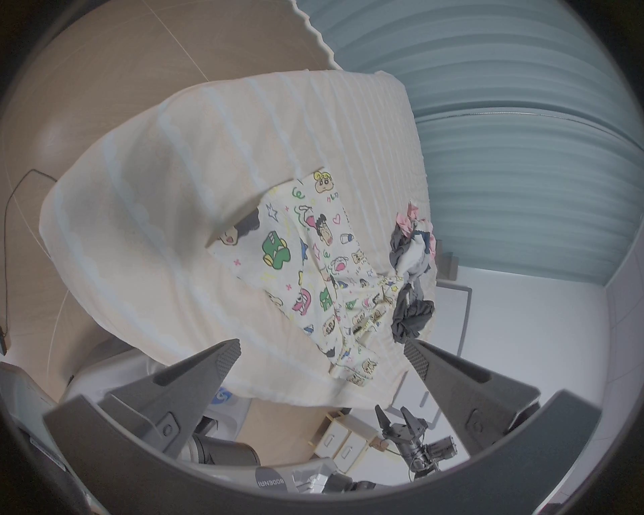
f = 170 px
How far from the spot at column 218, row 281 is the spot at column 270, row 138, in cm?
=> About 21.8 centimeters apart.
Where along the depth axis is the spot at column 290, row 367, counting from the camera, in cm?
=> Its depth is about 30.0 centimeters.
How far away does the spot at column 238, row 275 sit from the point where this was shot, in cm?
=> 19.5 centimeters from the camera.
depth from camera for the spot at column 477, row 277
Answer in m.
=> Roughly 1.592 meters from the viewpoint.
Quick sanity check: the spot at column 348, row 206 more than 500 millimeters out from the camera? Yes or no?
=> no
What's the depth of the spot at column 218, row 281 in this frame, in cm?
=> Estimated at 19.3 centimeters.
